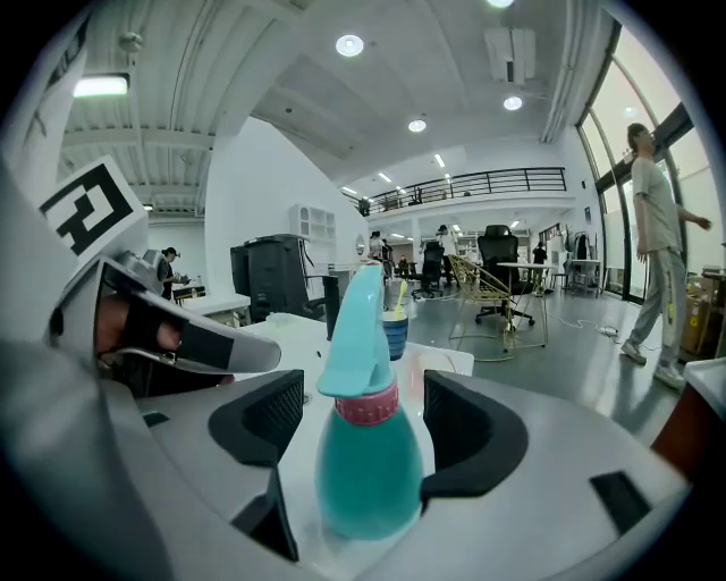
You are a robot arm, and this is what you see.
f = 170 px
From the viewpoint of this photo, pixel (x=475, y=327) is 1.55 m away.
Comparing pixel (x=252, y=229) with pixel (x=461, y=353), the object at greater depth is pixel (x=252, y=229).
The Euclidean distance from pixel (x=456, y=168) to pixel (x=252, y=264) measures 6.20 m.
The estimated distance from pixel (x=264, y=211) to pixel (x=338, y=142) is 4.49 m.
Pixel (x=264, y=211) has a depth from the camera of 2.39 m.
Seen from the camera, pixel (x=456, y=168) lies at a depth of 4.42 m.
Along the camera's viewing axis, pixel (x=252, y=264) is 1.59 m out.
